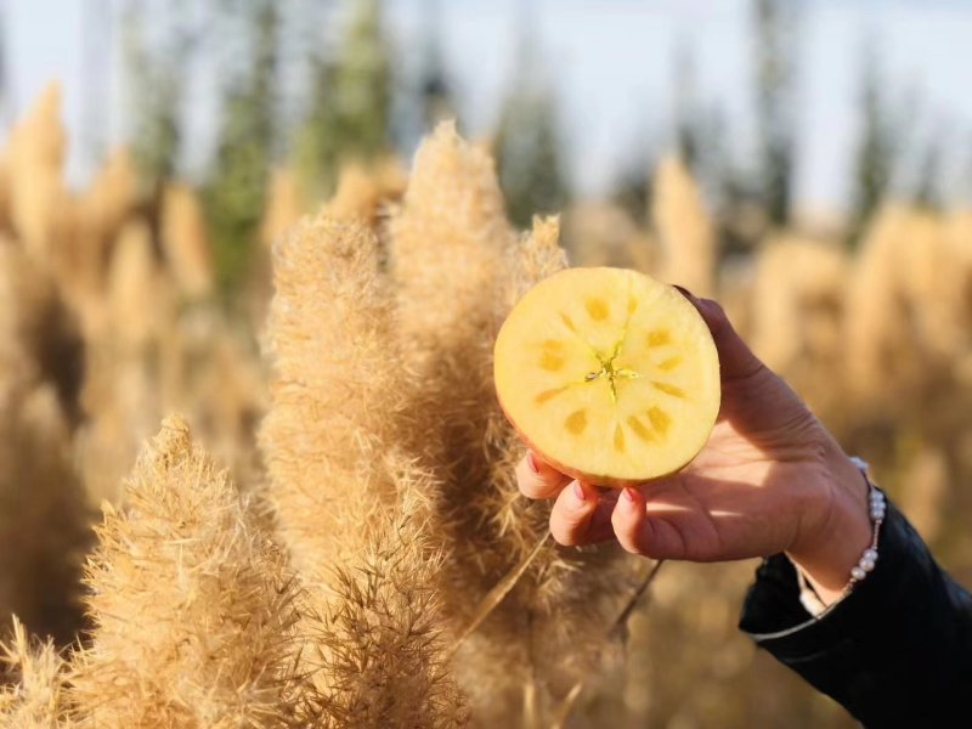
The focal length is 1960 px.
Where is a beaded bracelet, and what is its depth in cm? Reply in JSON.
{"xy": [865, 555], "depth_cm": 71.5}
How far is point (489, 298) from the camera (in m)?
0.736
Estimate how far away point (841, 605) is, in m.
0.717
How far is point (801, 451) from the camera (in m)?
0.706
